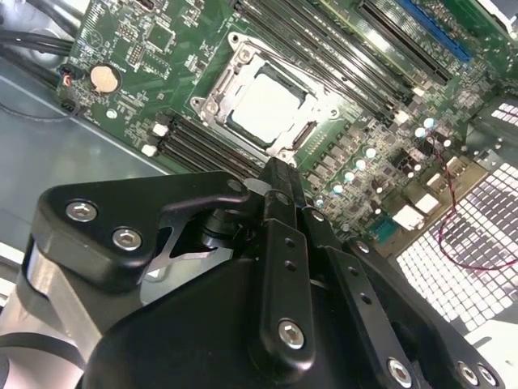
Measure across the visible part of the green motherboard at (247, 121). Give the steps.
Actual size ≈ 31.3 cm
Edges: (91, 121), (470, 121)
Apparent size = 470 − 91 = 379 px
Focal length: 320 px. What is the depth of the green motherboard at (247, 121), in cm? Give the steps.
Depth = focal length × actual size ÷ apparent size = 320 × 31.3 ÷ 379 = 26.4 cm
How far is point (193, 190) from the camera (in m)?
0.099
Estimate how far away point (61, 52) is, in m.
0.248
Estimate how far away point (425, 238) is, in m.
0.266
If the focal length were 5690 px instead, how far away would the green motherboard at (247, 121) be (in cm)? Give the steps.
Depth = focal length × actual size ÷ apparent size = 5690 × 31.3 ÷ 379 = 469.9 cm
